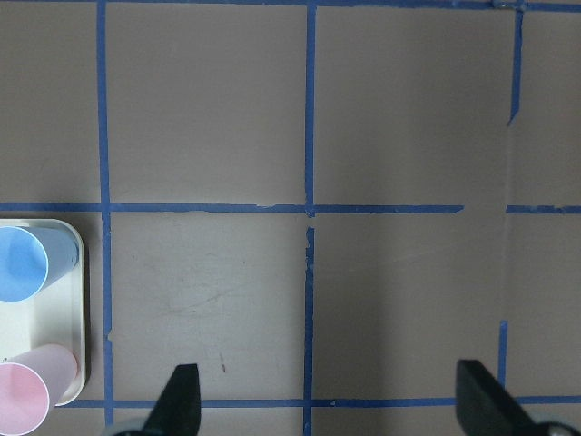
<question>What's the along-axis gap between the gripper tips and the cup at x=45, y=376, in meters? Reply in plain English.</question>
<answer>The forward distance from the fingertips along the gripper's axis to the cup at x=45, y=376 is 0.255 m.</answer>
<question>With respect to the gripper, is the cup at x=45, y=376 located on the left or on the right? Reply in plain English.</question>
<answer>To reach the cup at x=45, y=376, the hand has to go left.</answer>
